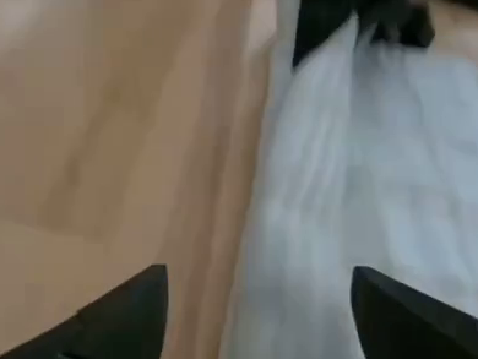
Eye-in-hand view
Quick sanity check: is the white cloth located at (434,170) closer than 40 centimetres to the end effector tips?
1: Yes
2: No

1: Yes

